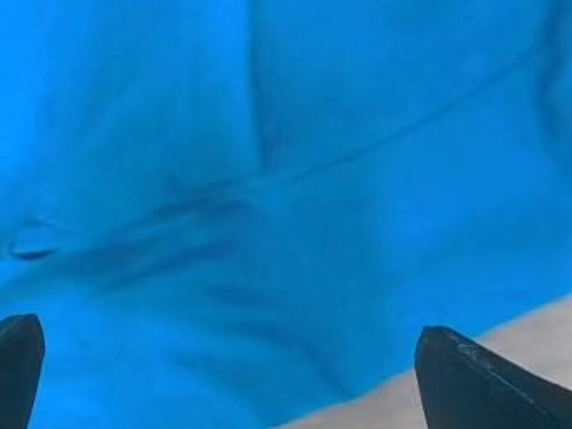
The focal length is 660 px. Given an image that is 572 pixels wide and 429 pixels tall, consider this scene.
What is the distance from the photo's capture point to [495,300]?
0.676 ft

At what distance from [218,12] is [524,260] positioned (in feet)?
0.393

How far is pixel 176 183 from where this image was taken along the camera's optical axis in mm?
212

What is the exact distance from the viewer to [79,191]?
0.216 metres

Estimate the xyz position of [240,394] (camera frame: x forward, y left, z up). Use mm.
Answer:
(215, 15, -60)

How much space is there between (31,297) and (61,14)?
9.5 cm

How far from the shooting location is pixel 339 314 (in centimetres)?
21.1

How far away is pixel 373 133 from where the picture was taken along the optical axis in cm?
20.6

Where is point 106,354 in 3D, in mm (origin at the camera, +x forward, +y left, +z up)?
(217, 61, -48)

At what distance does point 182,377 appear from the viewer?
0.707ft

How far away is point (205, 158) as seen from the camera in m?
0.210

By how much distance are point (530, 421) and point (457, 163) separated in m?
0.120

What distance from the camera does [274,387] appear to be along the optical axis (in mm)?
214

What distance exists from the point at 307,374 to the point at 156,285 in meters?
0.058

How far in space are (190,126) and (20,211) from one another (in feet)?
0.217

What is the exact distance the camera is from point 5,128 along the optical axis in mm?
217

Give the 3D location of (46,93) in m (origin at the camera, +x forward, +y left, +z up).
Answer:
(0.215, 0.079, 0.040)

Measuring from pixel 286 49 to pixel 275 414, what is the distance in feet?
0.385
